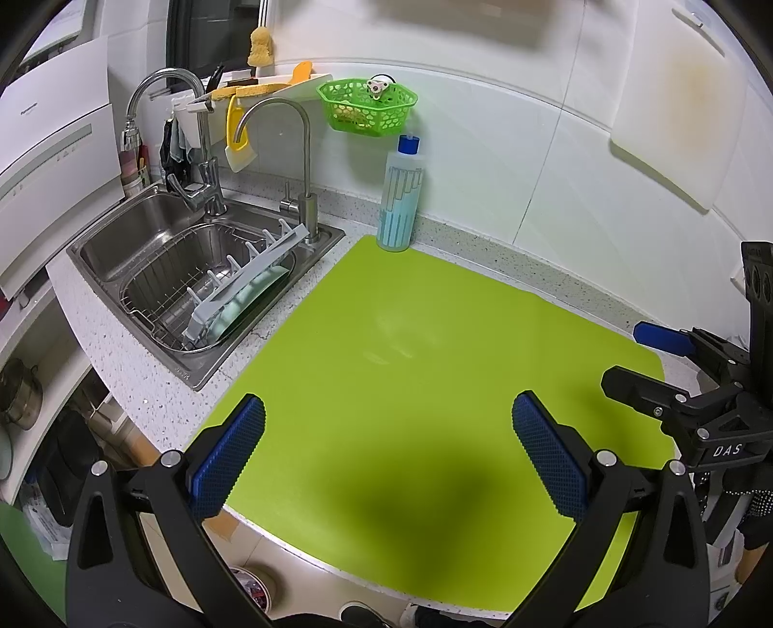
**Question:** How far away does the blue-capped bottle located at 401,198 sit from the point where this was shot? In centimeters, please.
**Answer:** 46.2

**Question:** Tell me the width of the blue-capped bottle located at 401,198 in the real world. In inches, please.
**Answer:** 2.4

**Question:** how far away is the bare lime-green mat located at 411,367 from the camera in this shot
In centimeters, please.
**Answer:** 37.5

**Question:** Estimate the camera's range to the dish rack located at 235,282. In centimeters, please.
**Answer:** 32.1

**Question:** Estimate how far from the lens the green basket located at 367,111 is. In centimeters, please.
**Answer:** 35.0

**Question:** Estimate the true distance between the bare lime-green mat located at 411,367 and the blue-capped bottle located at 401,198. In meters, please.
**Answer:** 0.271

